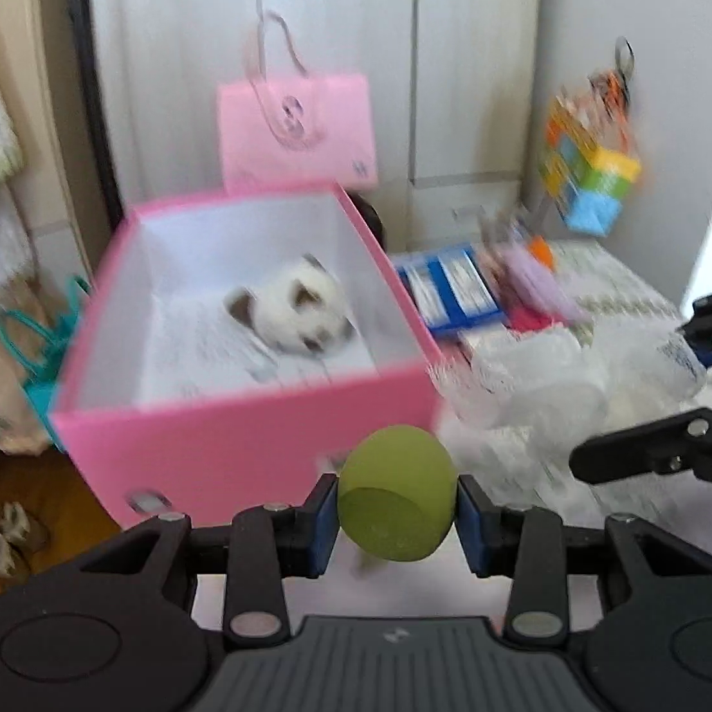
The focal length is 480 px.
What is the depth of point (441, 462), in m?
0.141
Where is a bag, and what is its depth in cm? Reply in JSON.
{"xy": [296, 128], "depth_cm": 86.8}
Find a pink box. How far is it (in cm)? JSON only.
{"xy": [157, 416], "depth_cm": 20.5}
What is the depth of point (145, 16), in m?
0.669
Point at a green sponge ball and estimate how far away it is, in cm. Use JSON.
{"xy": [396, 483], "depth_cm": 13.0}
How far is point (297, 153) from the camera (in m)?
0.881
